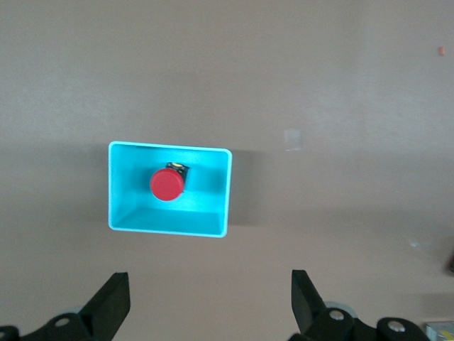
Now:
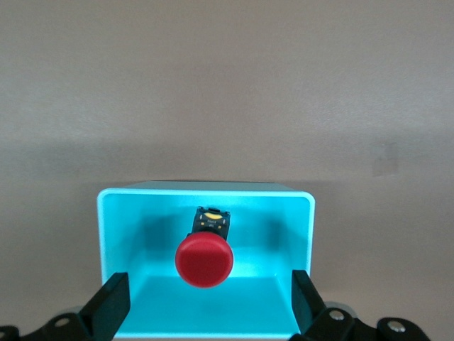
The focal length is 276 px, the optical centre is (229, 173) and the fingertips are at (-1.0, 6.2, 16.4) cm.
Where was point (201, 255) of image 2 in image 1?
[165, 181]
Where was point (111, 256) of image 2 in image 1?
[114, 186]
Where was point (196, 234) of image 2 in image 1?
[164, 169]
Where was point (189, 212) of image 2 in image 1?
[163, 164]
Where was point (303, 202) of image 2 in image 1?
[225, 156]
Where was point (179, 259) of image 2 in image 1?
[152, 183]
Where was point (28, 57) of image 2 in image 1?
[69, 62]
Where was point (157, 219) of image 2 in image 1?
[144, 170]
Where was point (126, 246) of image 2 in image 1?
[124, 183]
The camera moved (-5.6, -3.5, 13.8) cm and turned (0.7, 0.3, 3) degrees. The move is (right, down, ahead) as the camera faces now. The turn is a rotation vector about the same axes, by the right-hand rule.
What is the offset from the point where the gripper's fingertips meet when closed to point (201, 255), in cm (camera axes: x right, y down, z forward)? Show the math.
Match in image 1: (165, 181)
Lens distortion: small
Corrected for the turn = (165, 181) rotated by (-0.7, -0.3, -3) degrees = (164, 188)
Parallax in y = 188 - 255 = -67 px
Pixels from centre = 188 - 173 = 15 px
Depth = (focal length * move down - pixels from centre * move ahead) / parallax = (276 * (-3.5) - 15 * 13.8) / (-67) = (-966 - 207) / (-67) = -1173 / (-67) = 17.5 cm
Right of the camera = (x - centre x) * depth / focal length = (201 - 229) * 17.5 / 276 = -1.8 cm
Down from the camera = (y - centre y) * depth / focal length = (255 - 173) * 17.5 / 276 = 5.2 cm
From the fingertips = (right, down, depth) - fingertips = (-1.8, 5.2, 17.5) - (-1.0, 6.2, 16.4) = (-0.8, -1.0, 1.1) cm
Is that point where the fingertips would close? maybe
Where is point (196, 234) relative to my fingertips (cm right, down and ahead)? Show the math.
Match in image 1: (164, 169)
Lens distortion: small
Corrected for the turn = (164, 169) rotated by (-0.7, -0.3, -3) degrees = (162, 176)
Parallax in y = 176 - 234 = -58 px
Pixels from centre = 176 - 173 = 3 px
Depth = (focal length * move down - pixels from centre * move ahead) / parallax = (276 * (-3.5) - 3 * 13.8) / (-58) = (-966 - 41.4) / (-58) = -1007.4 / (-58) = 17.4 cm
Right of the camera = (x - centre x) * depth / focal length = (196 - 229) * 17.4 / 276 = -2.1 cm
Down from the camera = (y - centre y) * depth / focal length = (234 - 173) * 17.4 / 276 = 3.8 cm
From the fingertips = (right, down, depth) - fingertips = (-2.1, 3.8, 17.4) - (-1.0, 6.2, 16.4) = (-1.1, -2.4, 1.0) cm
Is that point where the fingertips would close? no
